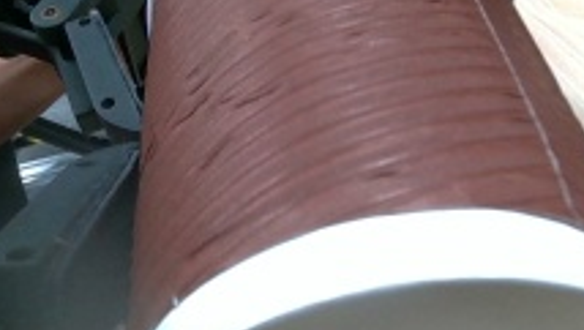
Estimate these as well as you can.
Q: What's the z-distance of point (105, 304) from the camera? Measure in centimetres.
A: Around 7.8 centimetres.
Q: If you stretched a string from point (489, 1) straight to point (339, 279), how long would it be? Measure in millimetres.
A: 50 millimetres
